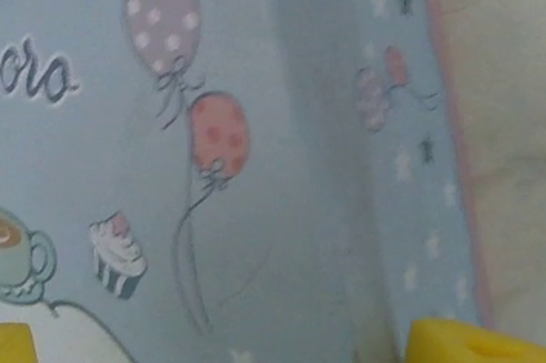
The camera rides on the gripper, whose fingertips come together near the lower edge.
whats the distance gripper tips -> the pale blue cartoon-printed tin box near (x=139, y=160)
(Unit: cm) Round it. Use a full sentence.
The straight-line distance between the gripper tips and the pale blue cartoon-printed tin box is 3 centimeters.
